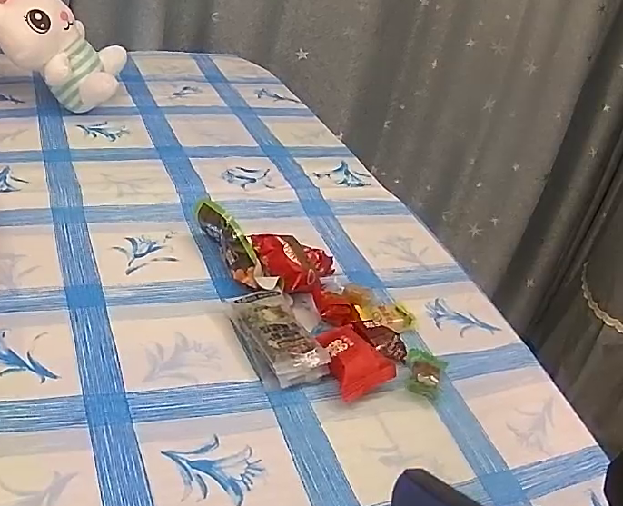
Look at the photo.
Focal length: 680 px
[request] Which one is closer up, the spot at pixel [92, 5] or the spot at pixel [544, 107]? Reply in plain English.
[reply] Of the spot at pixel [92, 5] and the spot at pixel [544, 107], the shallower in depth is the spot at pixel [92, 5].
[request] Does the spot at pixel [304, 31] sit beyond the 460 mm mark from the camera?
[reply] yes
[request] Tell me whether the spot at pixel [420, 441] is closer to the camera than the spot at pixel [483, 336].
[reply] yes
